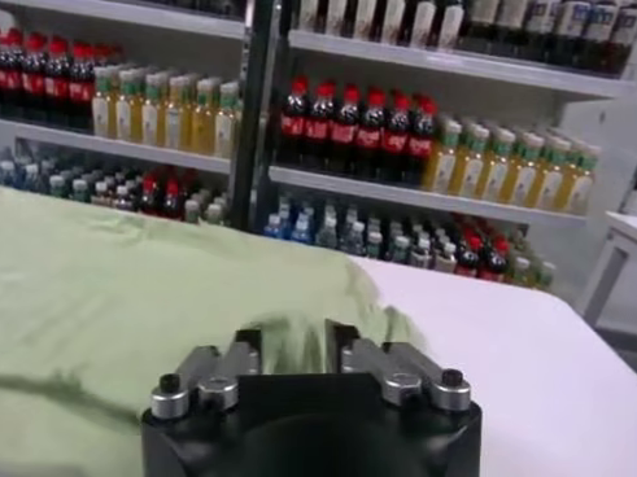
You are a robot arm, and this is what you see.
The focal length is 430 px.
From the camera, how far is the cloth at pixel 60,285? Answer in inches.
The camera is 13.7 inches from the cloth at pixel 60,285.
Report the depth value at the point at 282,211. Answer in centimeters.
Its depth is about 130.7 centimeters.
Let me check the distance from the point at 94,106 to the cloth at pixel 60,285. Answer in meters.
I get 1.008 meters.
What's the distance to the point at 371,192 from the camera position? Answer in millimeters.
About 1189 millimeters.
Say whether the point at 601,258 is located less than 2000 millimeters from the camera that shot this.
Yes.
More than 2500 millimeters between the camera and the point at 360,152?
No.
